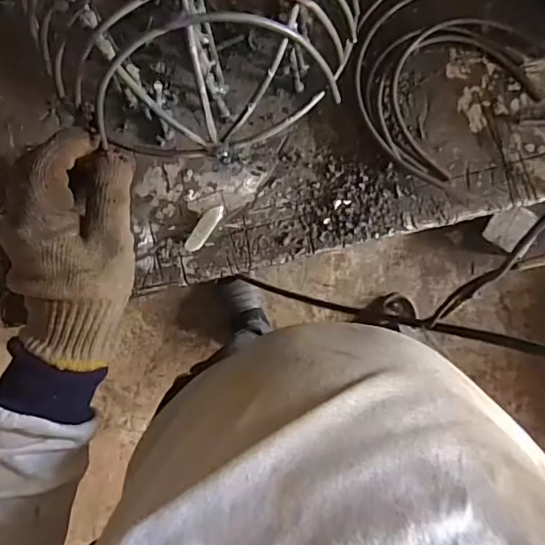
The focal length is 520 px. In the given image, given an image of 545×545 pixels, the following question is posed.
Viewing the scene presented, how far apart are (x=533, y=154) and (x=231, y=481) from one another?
30.9 centimetres

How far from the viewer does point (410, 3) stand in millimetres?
391

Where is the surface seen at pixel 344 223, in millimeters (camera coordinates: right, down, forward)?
(52, -38, 390)

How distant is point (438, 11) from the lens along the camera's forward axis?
393mm

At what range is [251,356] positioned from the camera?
362mm

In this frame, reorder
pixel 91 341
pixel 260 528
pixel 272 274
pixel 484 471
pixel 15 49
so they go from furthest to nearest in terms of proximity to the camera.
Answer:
pixel 272 274, pixel 15 49, pixel 91 341, pixel 484 471, pixel 260 528

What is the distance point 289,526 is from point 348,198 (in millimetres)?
224

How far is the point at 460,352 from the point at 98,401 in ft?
2.86

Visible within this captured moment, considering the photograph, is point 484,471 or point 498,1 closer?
point 484,471

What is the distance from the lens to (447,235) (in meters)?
1.27

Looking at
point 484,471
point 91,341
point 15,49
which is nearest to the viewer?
point 484,471

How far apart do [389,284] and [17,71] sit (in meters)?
1.02

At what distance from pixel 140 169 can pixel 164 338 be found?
37.36 inches

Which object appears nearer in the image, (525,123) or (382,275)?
(525,123)

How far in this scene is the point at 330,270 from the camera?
4.207 ft

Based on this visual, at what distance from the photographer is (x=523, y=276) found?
1.24 m

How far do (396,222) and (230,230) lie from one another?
0.402 ft

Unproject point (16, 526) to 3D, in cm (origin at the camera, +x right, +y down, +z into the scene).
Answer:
(-14.7, 14.3, 30.9)

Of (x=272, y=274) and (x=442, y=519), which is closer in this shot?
(x=442, y=519)

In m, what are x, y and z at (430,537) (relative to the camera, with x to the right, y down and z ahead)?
(0.066, 0.111, 0.247)

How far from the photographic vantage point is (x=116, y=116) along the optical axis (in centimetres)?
38.9

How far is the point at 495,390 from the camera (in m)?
1.28

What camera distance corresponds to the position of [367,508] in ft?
0.83
